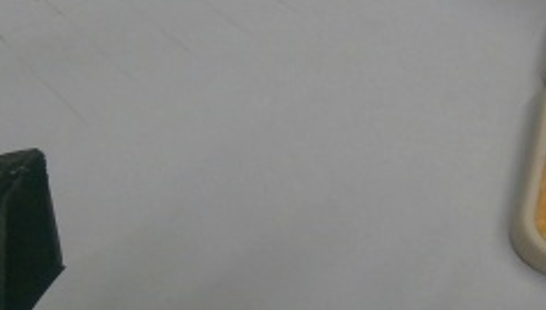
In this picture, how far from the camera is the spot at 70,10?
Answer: Approximately 26.1 cm.
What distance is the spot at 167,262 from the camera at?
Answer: 17.0 cm.
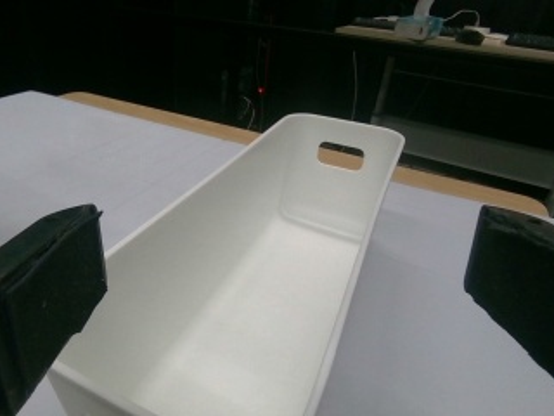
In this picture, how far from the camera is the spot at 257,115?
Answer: Approximately 216.8 cm.
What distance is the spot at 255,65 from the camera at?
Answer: 207.1 cm.
